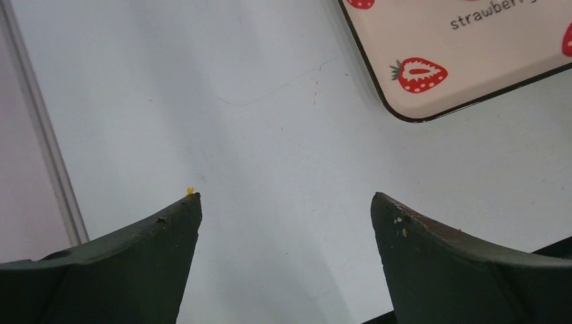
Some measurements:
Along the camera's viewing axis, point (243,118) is 37.5 centimeters out.
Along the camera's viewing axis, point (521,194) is 33.8 centimeters out.
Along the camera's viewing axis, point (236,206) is 36.4 centimeters out.
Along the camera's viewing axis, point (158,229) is 9.9 centimeters out.
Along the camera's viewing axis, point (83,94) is 39.6 centimeters out.
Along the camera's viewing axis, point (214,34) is 39.0 centimeters out.
